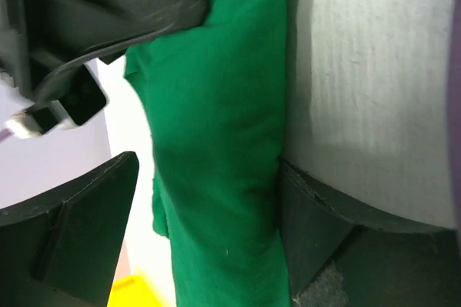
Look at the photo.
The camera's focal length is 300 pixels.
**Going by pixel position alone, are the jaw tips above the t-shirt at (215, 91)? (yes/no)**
No.

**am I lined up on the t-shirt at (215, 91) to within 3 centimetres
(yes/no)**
No.

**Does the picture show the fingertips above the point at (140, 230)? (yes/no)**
Yes.

